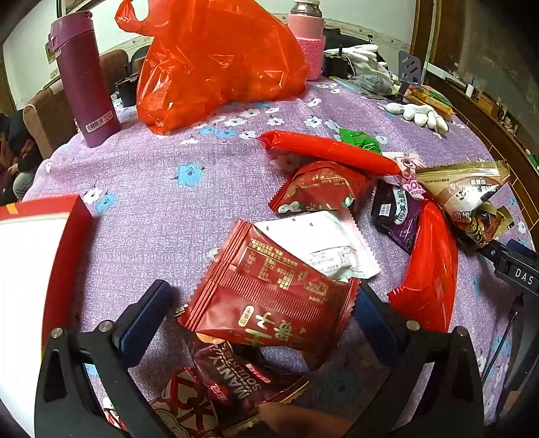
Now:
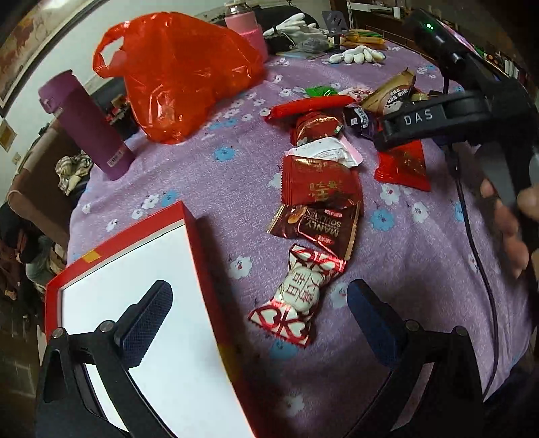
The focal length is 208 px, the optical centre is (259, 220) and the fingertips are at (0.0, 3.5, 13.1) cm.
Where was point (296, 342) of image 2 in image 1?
out of view
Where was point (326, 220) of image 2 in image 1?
[242, 373]
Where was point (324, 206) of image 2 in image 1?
[251, 355]
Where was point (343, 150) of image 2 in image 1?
[350, 250]
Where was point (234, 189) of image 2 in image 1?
[166, 235]
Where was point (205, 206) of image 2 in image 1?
[126, 239]
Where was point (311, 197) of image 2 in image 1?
[232, 336]
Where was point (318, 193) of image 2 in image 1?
[249, 336]
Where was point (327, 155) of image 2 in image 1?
[325, 259]
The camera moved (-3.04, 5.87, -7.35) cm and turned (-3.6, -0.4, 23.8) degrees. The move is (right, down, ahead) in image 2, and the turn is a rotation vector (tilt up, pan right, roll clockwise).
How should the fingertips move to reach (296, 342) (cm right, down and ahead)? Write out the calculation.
Match in image 1: out of view, so can't triangulate
Depth by eye: about 11.4 cm
Right of the camera: about 2.4 cm
Down from the camera: about 7.7 cm
From the fingertips = (right, down, depth) - fingertips = (2.4, 7.7, 11.4) - (0.0, 3.5, 13.1) = (2.4, 4.2, -1.7) cm
Would closing now pinch that exact spot? no
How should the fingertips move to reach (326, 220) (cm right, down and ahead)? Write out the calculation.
Match in image 1: (242, 373)
Lens distortion: too large to triangulate
Depth by eye: about 14.9 cm
Right of the camera: about 5.0 cm
Down from the camera: about 0.0 cm
From the fingertips = (right, down, depth) - fingertips = (5.0, 0.0, 14.9) - (0.0, 3.5, 13.1) = (5.0, -3.5, 1.8) cm
Would closing now pinch that exact spot? no
